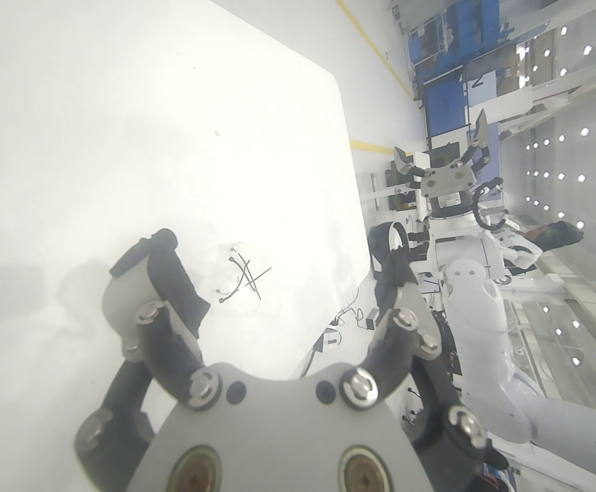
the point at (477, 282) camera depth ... 34 centimetres
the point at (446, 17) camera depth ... 384 centimetres
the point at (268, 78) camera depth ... 38 centimetres
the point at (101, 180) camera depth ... 20 centimetres
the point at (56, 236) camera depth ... 17 centimetres
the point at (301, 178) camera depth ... 44 centimetres
